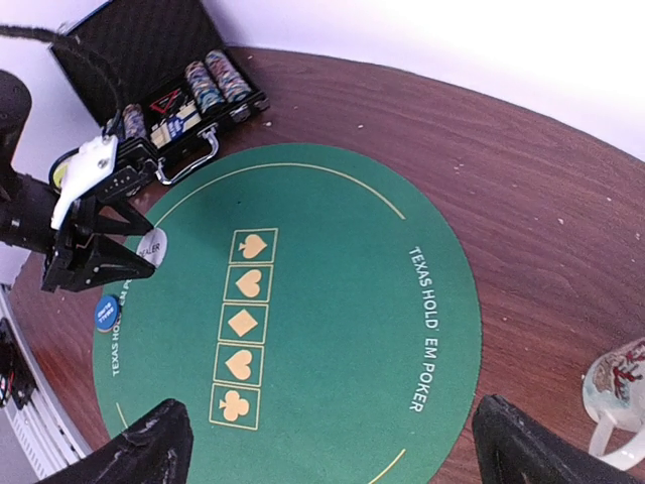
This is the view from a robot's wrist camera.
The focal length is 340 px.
Along the viewing direction, how far away is point x=588, y=236?
=> 0.308m
Along the viewing direction, how far away is point x=73, y=286?
=> 0.224m
Along the viewing direction, how far away is point x=510, y=370?
=> 0.275m
Along the viewing direction, how far away is point x=313, y=133?
=> 0.447m
Along the viewing direction, how far away is point x=308, y=293?
=> 0.351m
Along the viewing direction, how far away is point x=401, y=337?
=> 0.312m
How far does point x=357, y=403 lie from the point of view of this shot?
=> 0.294m
